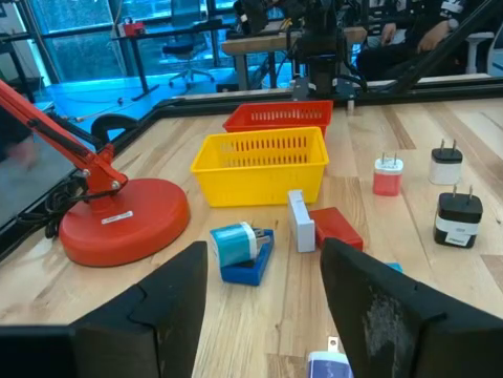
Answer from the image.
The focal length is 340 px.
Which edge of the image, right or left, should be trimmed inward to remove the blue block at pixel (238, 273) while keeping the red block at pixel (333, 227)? left
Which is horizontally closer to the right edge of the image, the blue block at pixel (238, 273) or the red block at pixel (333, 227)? the red block
